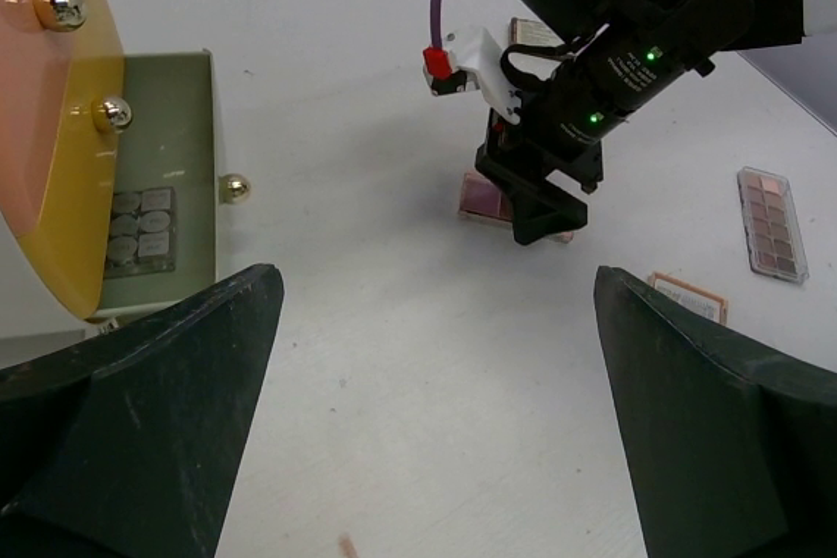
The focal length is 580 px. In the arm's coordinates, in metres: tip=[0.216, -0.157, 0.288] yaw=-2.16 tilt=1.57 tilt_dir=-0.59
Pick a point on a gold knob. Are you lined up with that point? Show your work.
Gold knob: at (234, 185)
Spot straight below the gripper: (358, 512)
Offset right in the picture ≈ -0.113 m
Offset up in the picture ≈ 0.190 m
Picture right, in the arm's axes = (cos(yaw), sin(yaw)) = (cos(-2.16), sin(-2.16)) = (-0.556, -0.831)
Picture up, in the arm's axes = (-sin(yaw), cos(yaw)) = (0.831, -0.556)
Move = offset right × picture right + offset up × picture up = -0.113 × (-0.556, -0.831) + 0.190 × (0.831, -0.556) = (0.221, -0.012) m
Target = tip + move = (0.216, -0.157) + (0.221, -0.012) = (0.437, -0.169) m
Distance to move = √(0.221² + (-0.012)²) = 0.221 m
Lined up (within 0.02 m)? 0.221 ≥ 0.02, so no
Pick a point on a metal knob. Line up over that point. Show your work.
Metal knob: at (60, 9)
Spot straight below the gripper: (358, 512)
Offset right in the picture ≈ -0.173 m
Offset up in the picture ≈ 0.161 m
Picture right, in the arm's axes = (cos(yaw), sin(yaw)) = (cos(-2.16), sin(-2.16)) = (-0.556, -0.831)
Picture up, in the arm's axes = (-sin(yaw), cos(yaw)) = (0.831, -0.556)
Move = offset right × picture right + offset up × picture up = -0.173 × (-0.556, -0.831) + 0.161 × (0.831, -0.556) = (0.230, 0.054) m
Target = tip + move = (0.216, -0.157) + (0.230, 0.054) = (0.446, -0.103) m
Distance to move = √(0.230² + 0.054²) = 0.236 m
Already lined up (within 0.02 m)? 0.236 ≥ 0.02, so no
